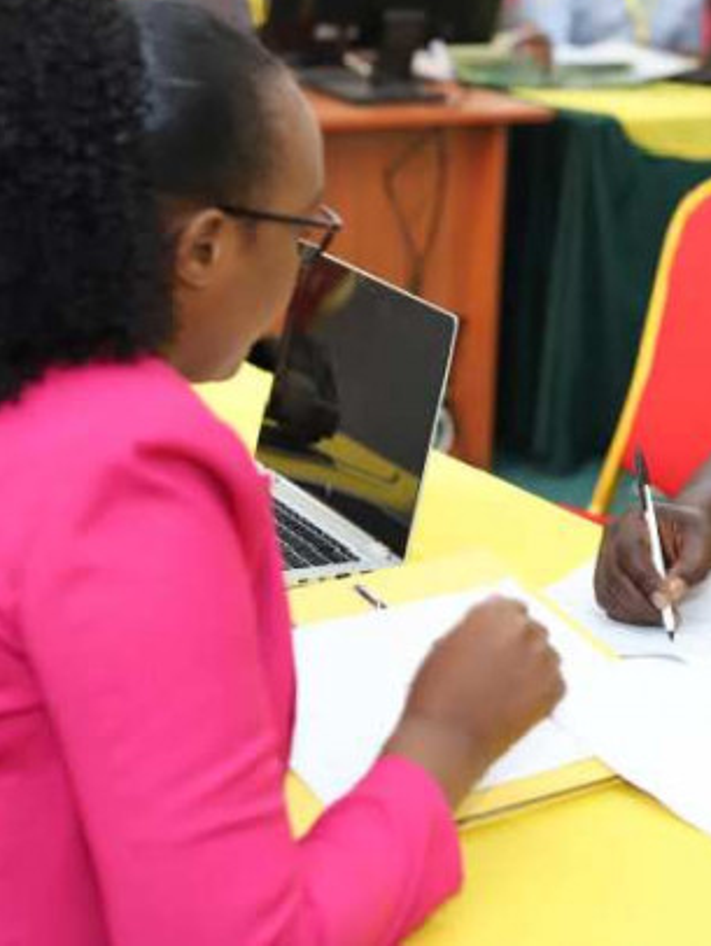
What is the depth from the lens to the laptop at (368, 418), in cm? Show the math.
Edge pixels: (372, 274), (293, 584)
Real span across the view ≈ 30.8 cm
Span in the image = √((372 − 293)² + (584 − 274)²) = 320 px
Focal length ≈ 1870 px
Depth = focal length × real span ÷ span in the image = 1870 × 30.8 ÷ 320 = 180.0 cm
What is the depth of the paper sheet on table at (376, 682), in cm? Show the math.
Edge pixels: (294, 723), (605, 662)
Real span across the view ≈ 23.3 cm
Span in the image = √((605 − 294)² + (723 − 662)²) = 317 px
Depth = focal length × real span ÷ span in the image = 1870 × 23.3 ÷ 317 = 137.4 cm
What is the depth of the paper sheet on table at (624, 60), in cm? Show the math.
Edge pixels: (551, 62), (696, 62)
Real span across the view ≈ 35.8 cm
Span in the image = 696 − 551 = 145 px
Depth = focal length × real span ÷ span in the image = 1870 × 35.8 ÷ 145 = 461.7 cm
